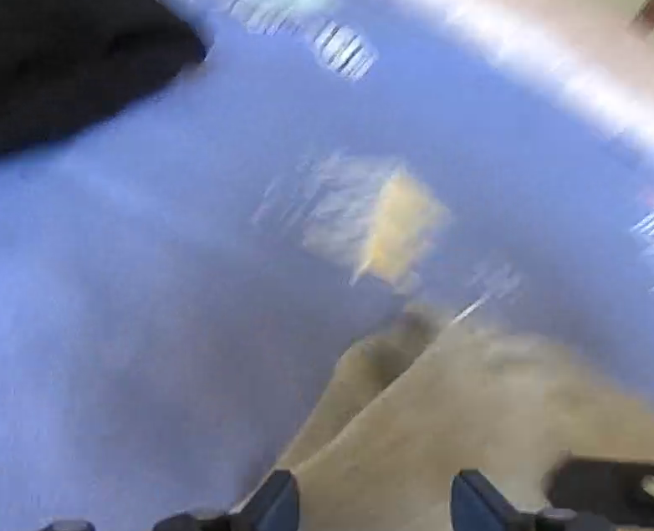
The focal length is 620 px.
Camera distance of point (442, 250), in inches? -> 13.8 inches
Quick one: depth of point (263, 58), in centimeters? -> 45.5 centimeters
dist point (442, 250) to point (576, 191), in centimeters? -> 24.6 centimeters
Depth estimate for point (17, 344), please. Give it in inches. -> 7.5 inches
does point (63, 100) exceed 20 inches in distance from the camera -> no
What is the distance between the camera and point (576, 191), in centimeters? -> 52.9 centimeters
